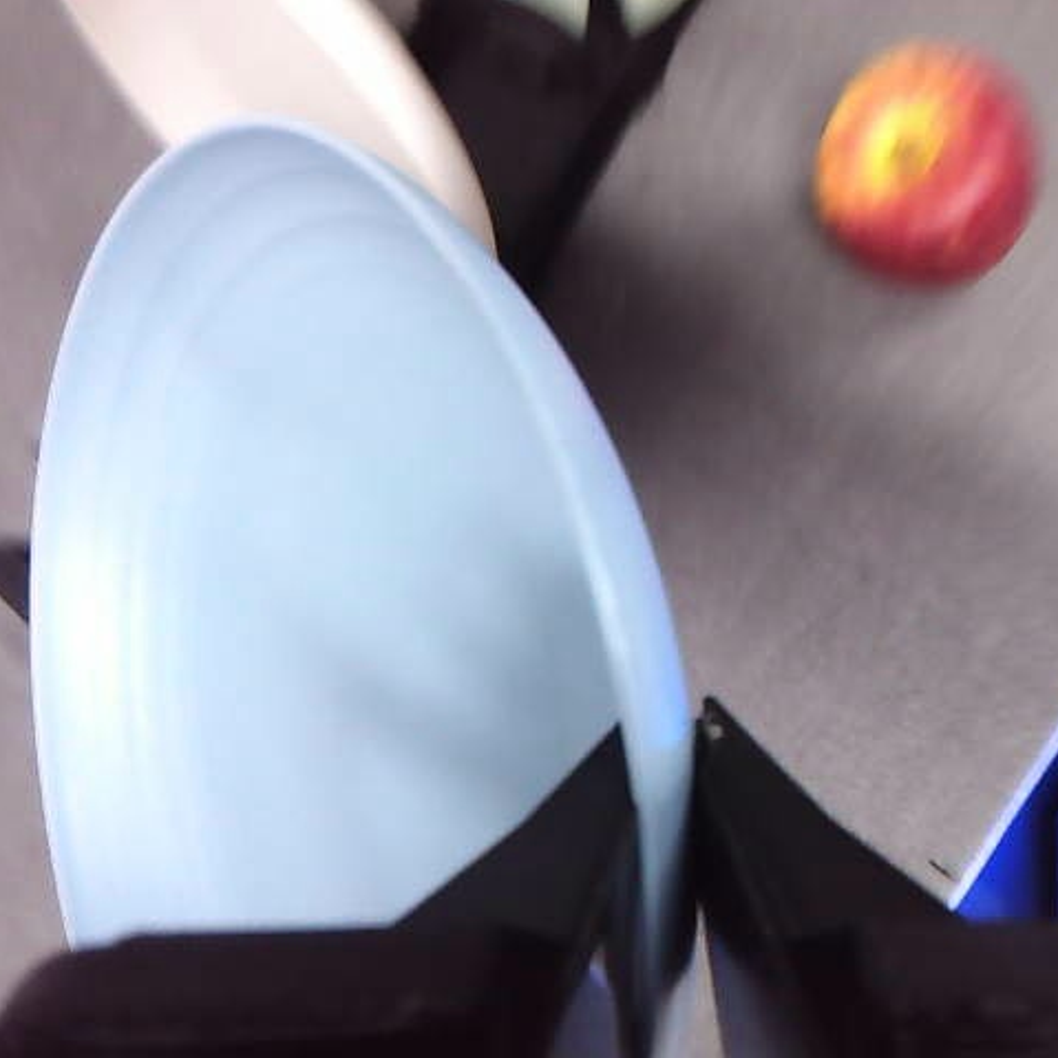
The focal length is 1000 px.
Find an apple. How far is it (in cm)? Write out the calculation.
Position in the image: (928, 153)
Endpoints: (819, 140), (1033, 183)
Size in pixels = sqrt((1033 - 819)^2 + (183 - 140)^2) = 218 px
Physical size ≈ 7.0 cm
Depth = focal length * physical size / size in pixels = 1000 * 7.0 / 218 = 32.1 cm
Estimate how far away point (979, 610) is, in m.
0.346
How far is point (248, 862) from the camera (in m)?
0.215
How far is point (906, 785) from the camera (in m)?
0.349
